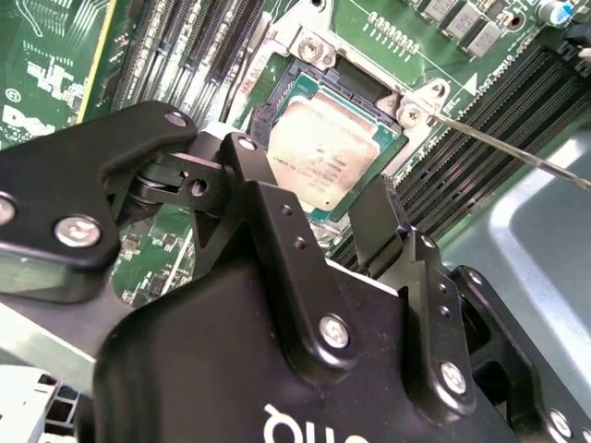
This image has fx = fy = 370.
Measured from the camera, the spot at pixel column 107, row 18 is 9.8 cm away.
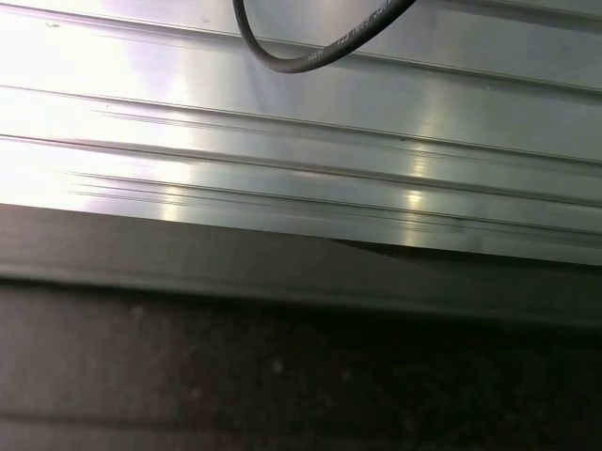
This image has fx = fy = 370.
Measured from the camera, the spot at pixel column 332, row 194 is 22.7 cm away.
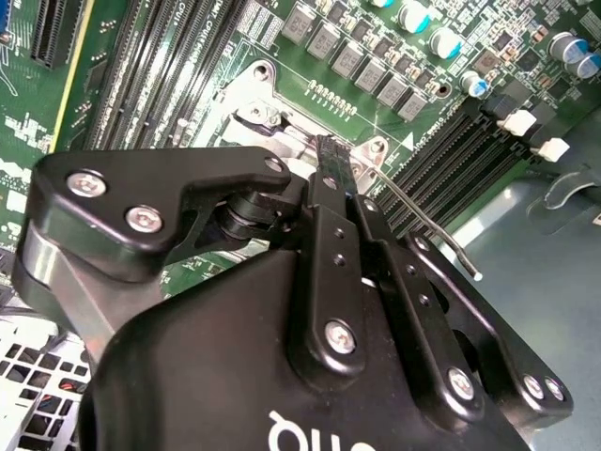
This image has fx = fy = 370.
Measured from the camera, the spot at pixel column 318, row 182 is 12.3 cm away.
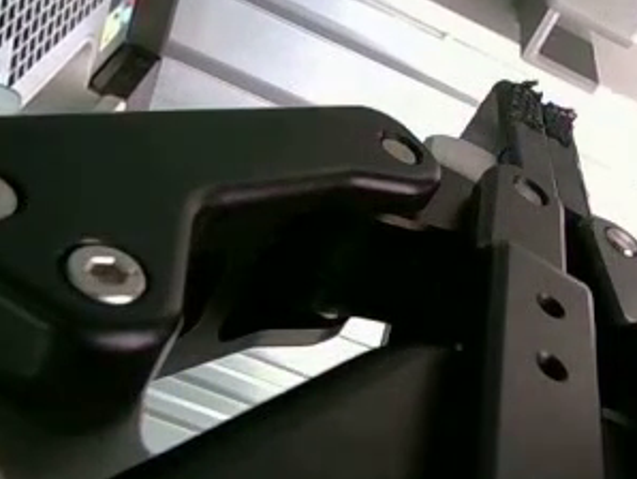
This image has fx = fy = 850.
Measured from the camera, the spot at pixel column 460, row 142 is 14.6 cm away.
